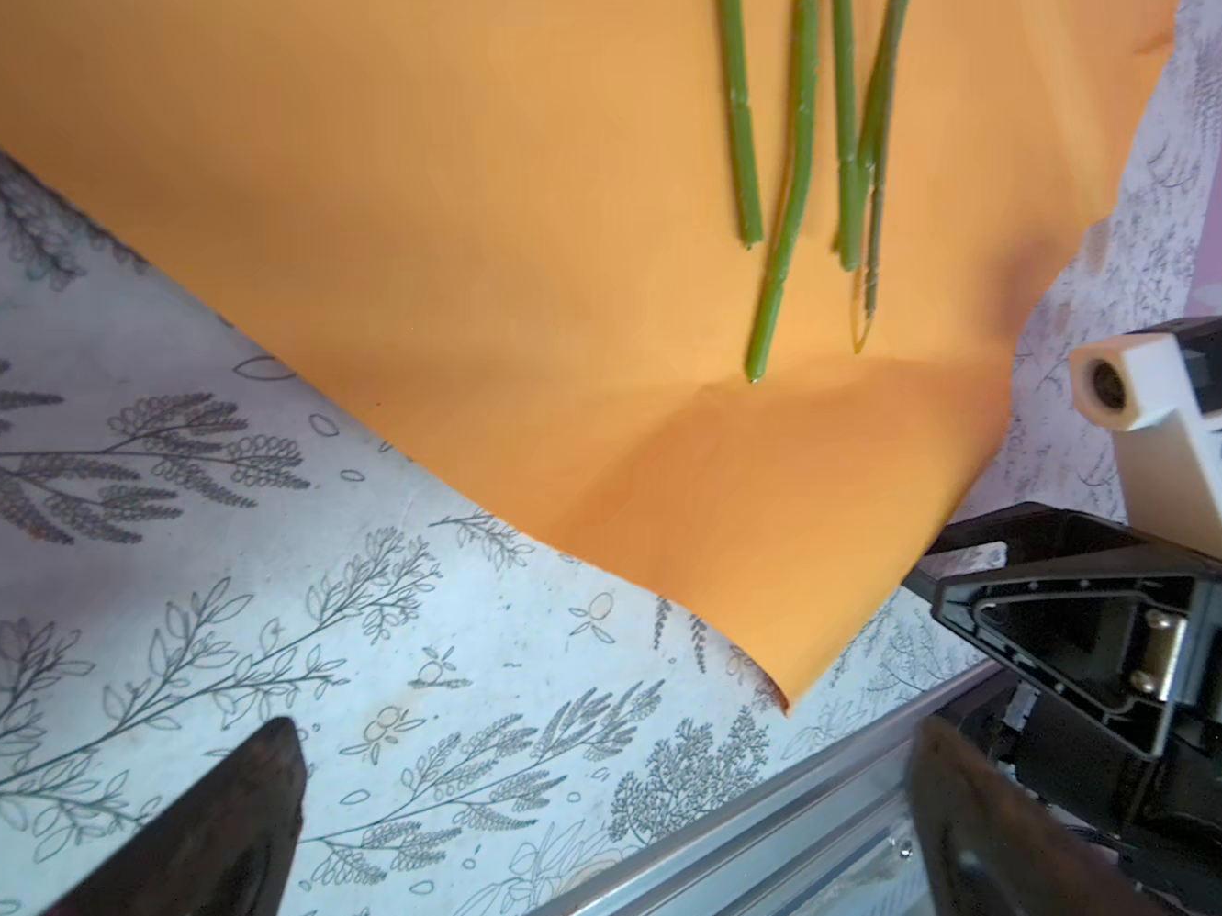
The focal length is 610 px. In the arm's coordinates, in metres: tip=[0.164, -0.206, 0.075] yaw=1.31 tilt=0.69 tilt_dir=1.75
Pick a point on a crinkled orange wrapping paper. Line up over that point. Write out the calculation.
Crinkled orange wrapping paper: pixel (349, 52)
Spot straight below the gripper: (431, 578)
Error right in the image ≈ -0.012 m
Error up in the image ≈ 0.106 m
Image right, in the arm's axes = (cos(yaw), sin(yaw)) = (cos(1.31), sin(1.31)) = (0.258, 0.966)
Image up, in the arm's axes = (-sin(yaw), cos(yaw)) = (-0.966, 0.258)
Move = error right × image right + error up × image up = -0.012 × (0.258, 0.966) + 0.106 × (-0.966, 0.258) = (-0.105, 0.016) m
Target = tip + move = (0.164, -0.206) + (-0.105, 0.016) = (0.059, -0.190) m
Distance to move = √((-0.105)² + 0.016²) = 0.106 m
Lined up to begin with (within 0.02 m)? 0.106 ≥ 0.02, so no
